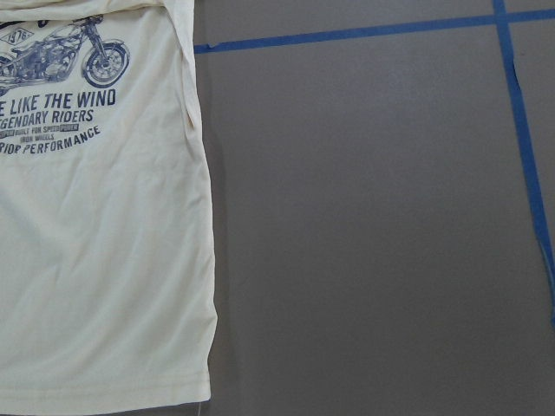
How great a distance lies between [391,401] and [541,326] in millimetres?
118

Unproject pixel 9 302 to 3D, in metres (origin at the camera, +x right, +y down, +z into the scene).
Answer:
(-0.225, 0.080, 0.335)

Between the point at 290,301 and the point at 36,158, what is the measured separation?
26.7 cm

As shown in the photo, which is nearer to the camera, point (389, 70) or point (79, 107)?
point (389, 70)

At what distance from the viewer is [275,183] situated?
1.108 ft

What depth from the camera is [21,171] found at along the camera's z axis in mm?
364

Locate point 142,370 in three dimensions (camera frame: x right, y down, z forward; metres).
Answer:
(-0.103, 0.124, 0.304)

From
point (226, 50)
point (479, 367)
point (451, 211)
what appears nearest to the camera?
point (479, 367)

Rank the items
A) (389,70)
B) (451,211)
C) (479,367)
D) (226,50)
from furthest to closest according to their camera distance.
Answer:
(226,50) → (389,70) → (451,211) → (479,367)

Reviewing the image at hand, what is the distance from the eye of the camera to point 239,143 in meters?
0.352

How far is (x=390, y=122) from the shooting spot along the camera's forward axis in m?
0.338

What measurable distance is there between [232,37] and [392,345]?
1.004ft

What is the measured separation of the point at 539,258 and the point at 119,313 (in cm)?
32.3

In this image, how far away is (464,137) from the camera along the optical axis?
32.6 cm

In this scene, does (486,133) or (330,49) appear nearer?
(486,133)

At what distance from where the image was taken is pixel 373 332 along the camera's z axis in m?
0.295

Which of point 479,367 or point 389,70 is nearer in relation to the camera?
point 479,367

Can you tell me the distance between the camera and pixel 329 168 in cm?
33.5

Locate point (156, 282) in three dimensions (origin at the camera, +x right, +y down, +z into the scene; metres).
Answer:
(-0.098, 0.061, 0.323)

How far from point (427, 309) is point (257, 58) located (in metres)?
0.262

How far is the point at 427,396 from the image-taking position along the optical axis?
0.279 m

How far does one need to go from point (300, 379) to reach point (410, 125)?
22.0cm

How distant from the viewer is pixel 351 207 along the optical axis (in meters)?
0.323
